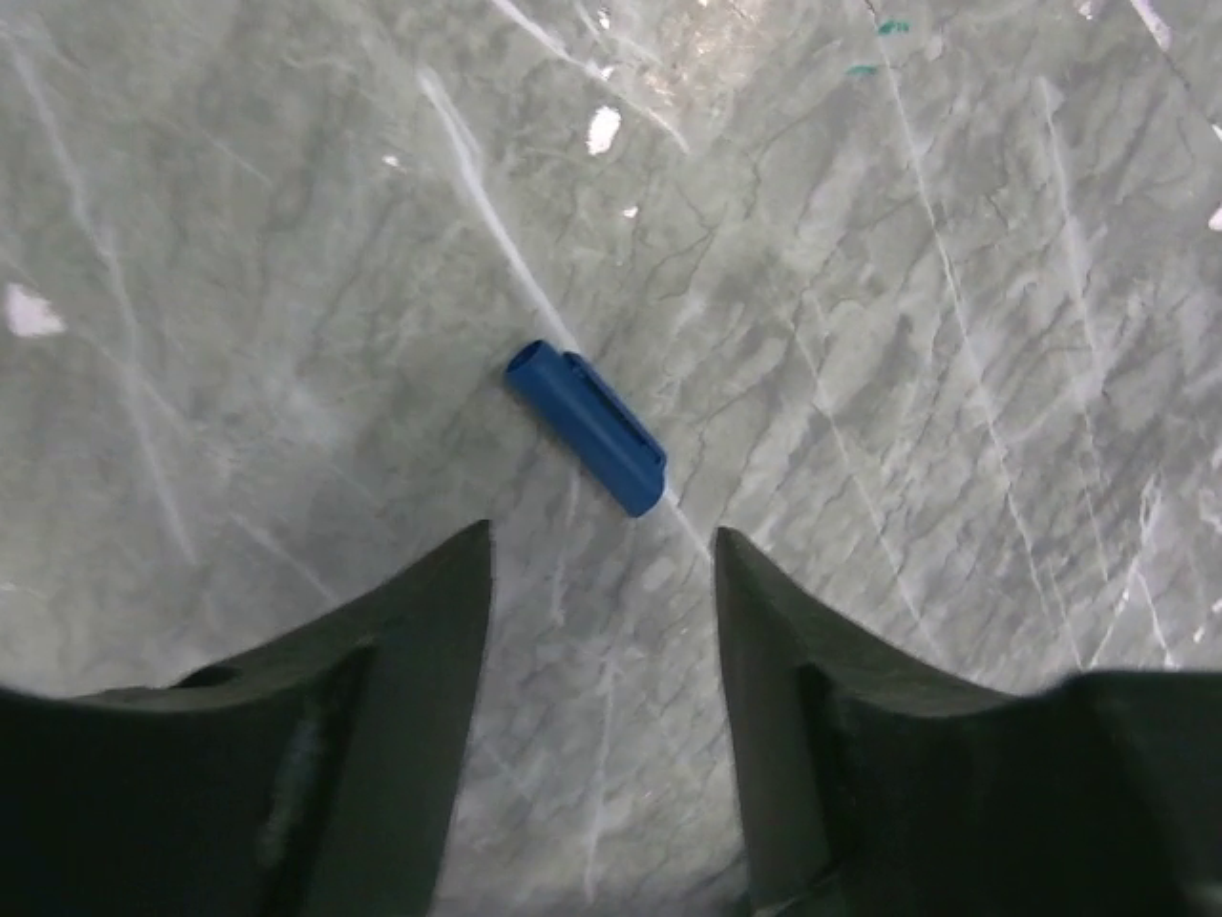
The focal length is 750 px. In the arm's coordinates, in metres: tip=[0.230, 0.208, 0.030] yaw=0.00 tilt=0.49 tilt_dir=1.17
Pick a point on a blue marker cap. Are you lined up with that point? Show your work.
Blue marker cap: pixel (562, 386)
Where the gripper would land: (583, 501)
Error right in the picture ≈ -0.005 m
Error up in the picture ≈ 0.030 m
Picture right, in the arm's axes = (cos(yaw), sin(yaw)) = (cos(0.00), sin(0.00)) = (1.000, 0.000)
Picture up, in the arm's axes = (-sin(yaw), cos(yaw)) = (0.000, 1.000)
Move = error right × picture right + error up × picture up = -0.005 × (1.000, 0.000) + 0.030 × (0.000, 1.000) = (-0.005, 0.030) m
Target = tip + move = (0.230, 0.208) + (-0.005, 0.030) = (0.225, 0.238) m
Length of the move = √((-0.005)² + 0.030²) = 0.030 m
Lined up (within 0.02 m)? 0.030 ≥ 0.02, so no
